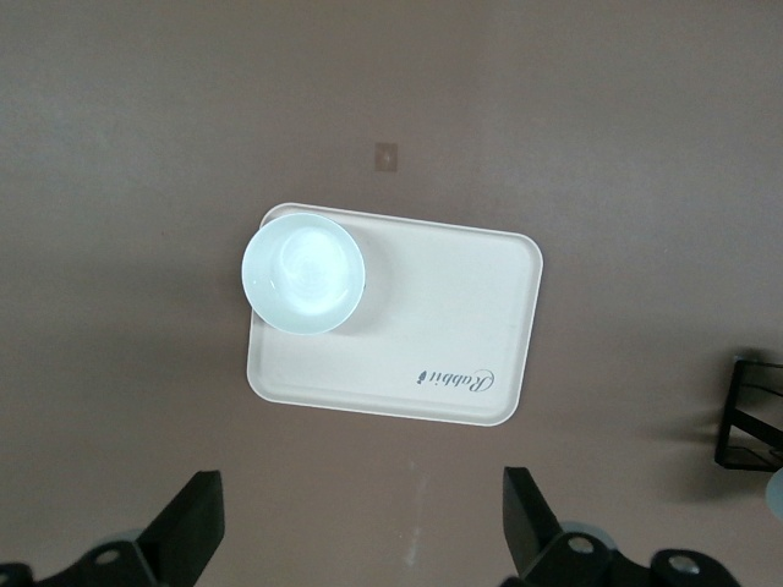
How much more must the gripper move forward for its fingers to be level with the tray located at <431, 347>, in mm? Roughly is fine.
367 millimetres.
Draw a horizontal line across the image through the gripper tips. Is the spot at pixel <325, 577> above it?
No.
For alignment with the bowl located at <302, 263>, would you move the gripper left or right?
Left.
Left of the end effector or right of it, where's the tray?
Right.
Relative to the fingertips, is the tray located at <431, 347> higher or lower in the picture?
Higher.
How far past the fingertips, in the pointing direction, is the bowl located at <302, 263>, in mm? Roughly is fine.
339 millimetres.
